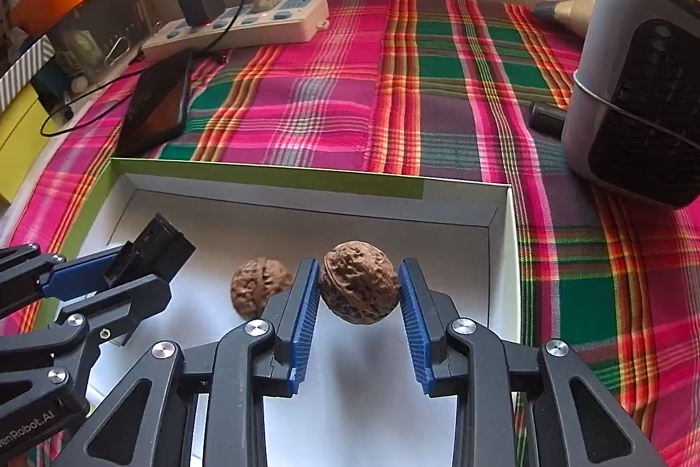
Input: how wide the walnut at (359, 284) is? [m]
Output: Around 0.028 m.
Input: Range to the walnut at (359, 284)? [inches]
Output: Around 4.1 in.
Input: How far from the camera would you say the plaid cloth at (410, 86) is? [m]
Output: Around 0.225 m.
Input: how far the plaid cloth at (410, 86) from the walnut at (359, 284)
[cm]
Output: Around 16.8 cm.
